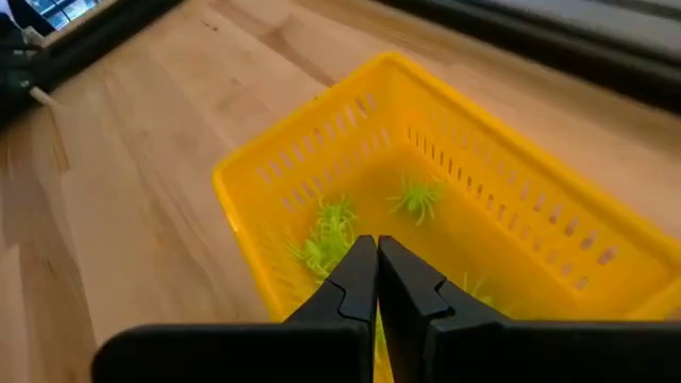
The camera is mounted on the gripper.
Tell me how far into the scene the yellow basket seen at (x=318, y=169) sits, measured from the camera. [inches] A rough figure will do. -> 8
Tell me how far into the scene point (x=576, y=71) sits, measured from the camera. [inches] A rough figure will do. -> 8
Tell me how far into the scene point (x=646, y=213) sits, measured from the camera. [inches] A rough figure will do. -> 6
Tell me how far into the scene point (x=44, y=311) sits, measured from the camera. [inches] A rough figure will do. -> 9
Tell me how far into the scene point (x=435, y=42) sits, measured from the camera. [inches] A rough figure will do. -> 10
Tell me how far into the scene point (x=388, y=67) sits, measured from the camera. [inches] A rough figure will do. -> 7
